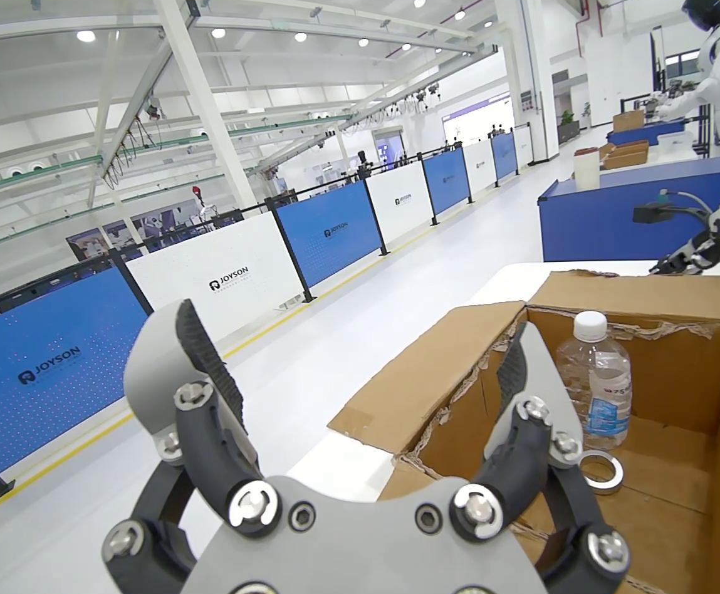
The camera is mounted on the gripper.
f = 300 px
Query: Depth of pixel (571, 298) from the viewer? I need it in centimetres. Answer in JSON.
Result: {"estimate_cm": 40.9}
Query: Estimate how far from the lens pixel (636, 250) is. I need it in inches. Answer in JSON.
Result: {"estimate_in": 39.3}
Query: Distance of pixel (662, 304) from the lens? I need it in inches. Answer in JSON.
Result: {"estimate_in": 13.3}
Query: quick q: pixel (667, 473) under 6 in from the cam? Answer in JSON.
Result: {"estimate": false}
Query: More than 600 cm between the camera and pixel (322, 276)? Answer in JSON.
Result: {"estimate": false}
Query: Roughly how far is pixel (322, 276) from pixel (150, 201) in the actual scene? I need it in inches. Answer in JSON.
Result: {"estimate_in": 265.6}
